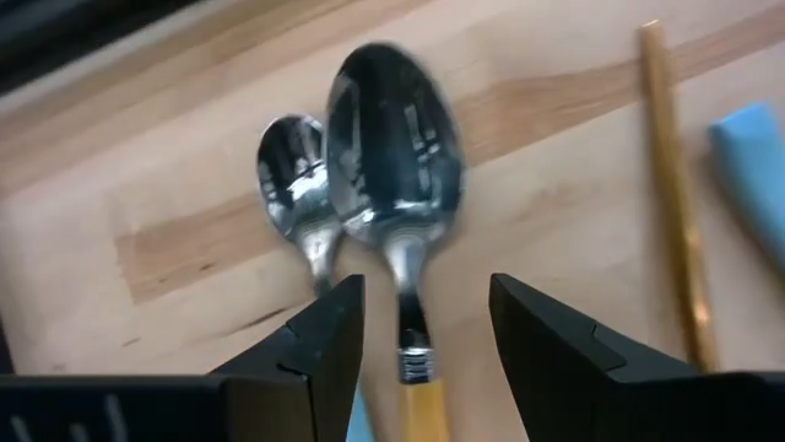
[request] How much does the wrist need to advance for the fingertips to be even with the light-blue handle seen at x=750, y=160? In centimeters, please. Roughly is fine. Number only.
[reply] 1
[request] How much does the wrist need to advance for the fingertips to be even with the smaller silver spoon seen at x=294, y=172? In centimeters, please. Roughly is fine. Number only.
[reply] 2
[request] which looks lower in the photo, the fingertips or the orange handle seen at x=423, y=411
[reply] the orange handle seen at x=423, y=411
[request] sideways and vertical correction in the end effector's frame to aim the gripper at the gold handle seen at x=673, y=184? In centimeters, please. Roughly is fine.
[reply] right: 7, then up: 3
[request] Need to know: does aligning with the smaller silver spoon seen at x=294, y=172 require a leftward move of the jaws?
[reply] yes
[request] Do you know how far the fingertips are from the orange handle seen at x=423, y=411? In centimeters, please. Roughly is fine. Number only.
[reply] 3
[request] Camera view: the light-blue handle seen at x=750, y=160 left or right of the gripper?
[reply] right
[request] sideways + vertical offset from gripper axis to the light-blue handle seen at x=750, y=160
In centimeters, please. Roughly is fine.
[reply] right: 9, then up: 4
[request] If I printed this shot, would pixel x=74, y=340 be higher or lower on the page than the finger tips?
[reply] lower
